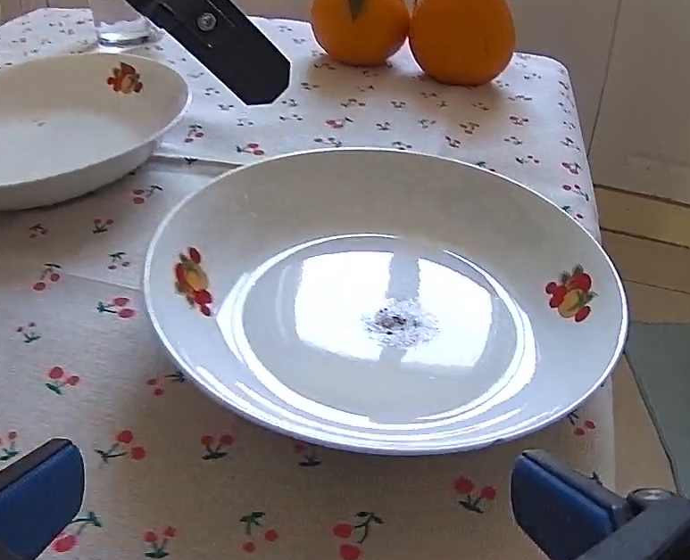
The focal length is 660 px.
> Which one is closer to the lens, the surface at (594,415) or the surface at (407,29), in this image? Use a full sentence.
In the comparison between the surface at (594,415) and the surface at (407,29), the closer to the camera is the surface at (594,415).
> Tell me how far into the scene the surface at (530,236) sits, measured from the camera. Use a full sentence.
The distance between the lens and the surface at (530,236) is 11.3 inches.
> How far into the scene is the surface at (612,89), counting from the camera? Use a full sentence.
The camera sees the surface at (612,89) at a depth of 46.5 inches.
> Report the depth value at the surface at (299,240). Use a full sentence.
Seen from the camera, the surface at (299,240) lies at a depth of 11.7 inches.
> From where this photo was taken, how far away is the surface at (428,467)? Use a full sentence.
The z-distance from the camera to the surface at (428,467) is 8.3 inches.
